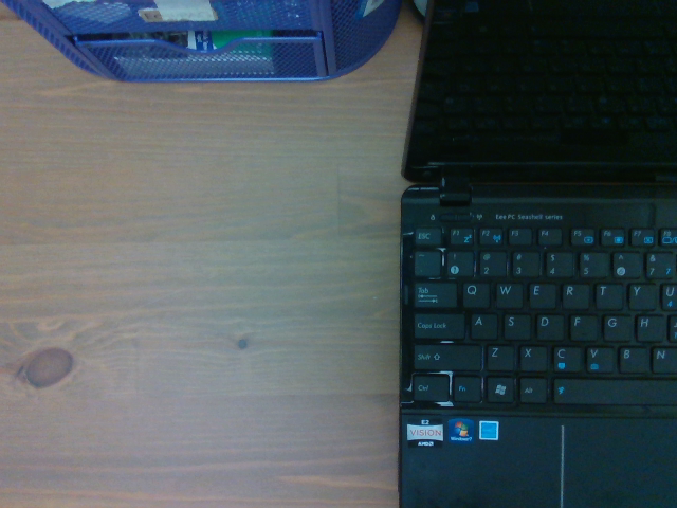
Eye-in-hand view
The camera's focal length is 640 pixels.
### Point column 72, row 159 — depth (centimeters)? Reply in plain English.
Point column 72, row 159 sits 40.3 centimeters from the camera.

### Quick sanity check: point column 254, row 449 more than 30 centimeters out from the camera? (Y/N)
Y.

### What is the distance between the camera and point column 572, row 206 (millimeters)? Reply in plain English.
Point column 572, row 206 sits 348 millimeters from the camera.

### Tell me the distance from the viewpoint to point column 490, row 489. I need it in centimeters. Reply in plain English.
Relative to the camera, point column 490, row 489 sits at a depth of 33.8 centimeters.

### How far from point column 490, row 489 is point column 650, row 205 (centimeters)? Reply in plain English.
Taking depth into account, point column 650, row 205 and point column 490, row 489 are 17.3 centimeters apart.

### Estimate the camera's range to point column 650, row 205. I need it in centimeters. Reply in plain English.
Point column 650, row 205 appears at a camera distance of 34.8 centimeters.

